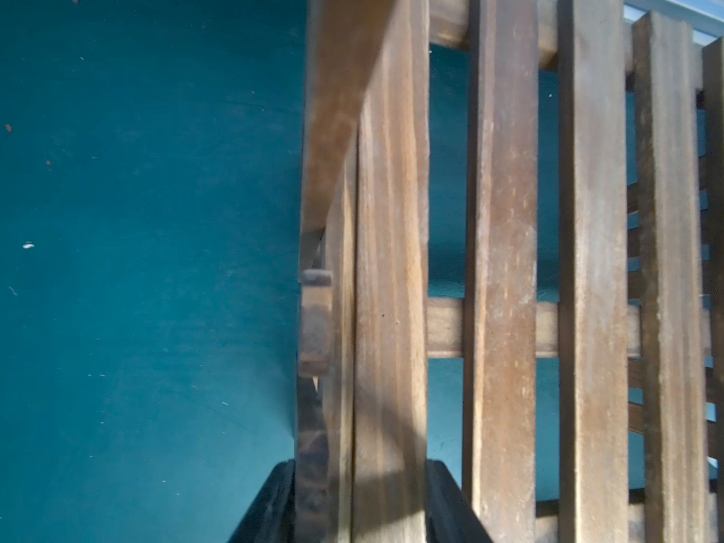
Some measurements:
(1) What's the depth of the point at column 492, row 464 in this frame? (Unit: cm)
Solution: I'd say 9.0 centimeters.
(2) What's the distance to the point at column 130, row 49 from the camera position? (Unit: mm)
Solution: Around 223 millimeters.
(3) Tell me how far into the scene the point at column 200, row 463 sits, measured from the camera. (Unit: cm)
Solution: About 20.7 centimeters from the camera.
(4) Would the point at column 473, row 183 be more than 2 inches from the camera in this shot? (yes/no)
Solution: Yes.
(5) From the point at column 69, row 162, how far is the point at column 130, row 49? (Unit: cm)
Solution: ~8.5 centimeters
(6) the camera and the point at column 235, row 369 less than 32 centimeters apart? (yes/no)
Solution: Yes.
